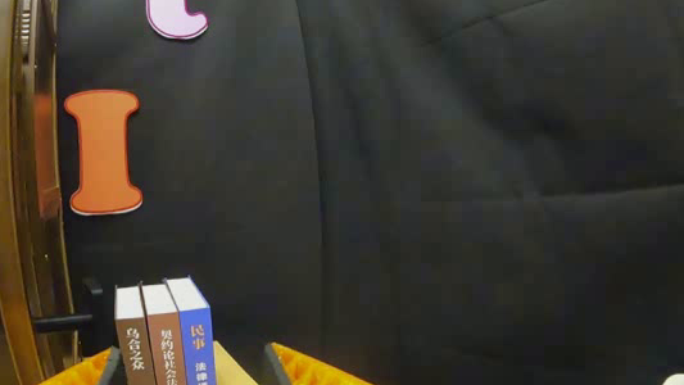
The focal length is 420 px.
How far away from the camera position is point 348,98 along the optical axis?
1086 mm

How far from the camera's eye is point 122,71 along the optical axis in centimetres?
84.5

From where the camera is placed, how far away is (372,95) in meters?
1.016

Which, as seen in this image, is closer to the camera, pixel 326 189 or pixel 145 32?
pixel 145 32

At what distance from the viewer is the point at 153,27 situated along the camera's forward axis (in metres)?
0.885

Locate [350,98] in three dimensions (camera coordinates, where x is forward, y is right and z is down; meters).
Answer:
(1.080, 0.033, -0.279)

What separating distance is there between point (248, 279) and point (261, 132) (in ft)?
1.419

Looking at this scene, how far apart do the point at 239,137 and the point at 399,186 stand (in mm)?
424

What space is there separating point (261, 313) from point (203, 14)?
3.049ft

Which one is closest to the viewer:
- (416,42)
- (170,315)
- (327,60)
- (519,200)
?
(170,315)

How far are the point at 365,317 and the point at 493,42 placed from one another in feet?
2.521

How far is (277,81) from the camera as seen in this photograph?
107.3 cm

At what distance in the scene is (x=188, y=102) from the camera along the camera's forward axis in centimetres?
94.0

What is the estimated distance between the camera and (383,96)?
0.987 m

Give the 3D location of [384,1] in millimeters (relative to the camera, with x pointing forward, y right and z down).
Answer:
(955, 147, -532)

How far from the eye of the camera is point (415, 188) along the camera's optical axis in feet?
3.019

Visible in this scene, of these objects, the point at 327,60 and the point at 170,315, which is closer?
the point at 170,315

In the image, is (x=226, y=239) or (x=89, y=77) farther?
(x=226, y=239)

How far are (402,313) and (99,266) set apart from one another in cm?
72.9

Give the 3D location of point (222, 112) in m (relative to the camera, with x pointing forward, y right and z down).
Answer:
(0.988, -0.297, -0.231)

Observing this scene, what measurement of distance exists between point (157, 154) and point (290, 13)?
62.3 cm

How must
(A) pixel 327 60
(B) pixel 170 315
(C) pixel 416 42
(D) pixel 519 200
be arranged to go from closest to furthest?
1. (B) pixel 170 315
2. (D) pixel 519 200
3. (C) pixel 416 42
4. (A) pixel 327 60

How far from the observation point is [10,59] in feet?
0.341
